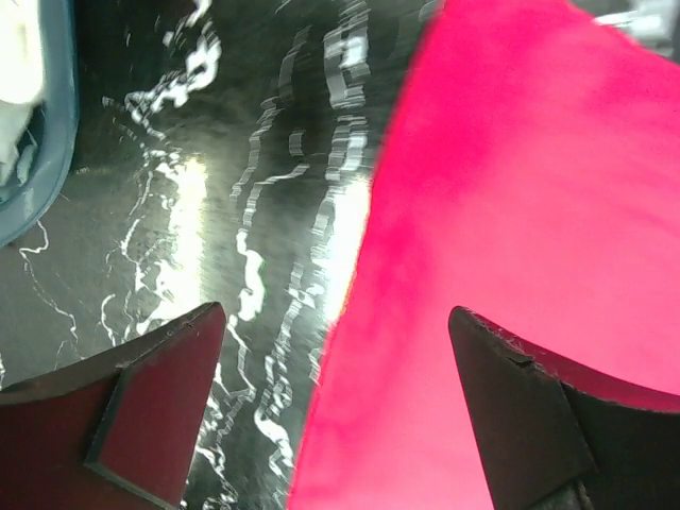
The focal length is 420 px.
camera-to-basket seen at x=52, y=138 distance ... 17.8 cm
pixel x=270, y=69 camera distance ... 24.8 cm
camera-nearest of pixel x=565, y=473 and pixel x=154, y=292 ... pixel x=565, y=473
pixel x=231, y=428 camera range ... 33.3 cm
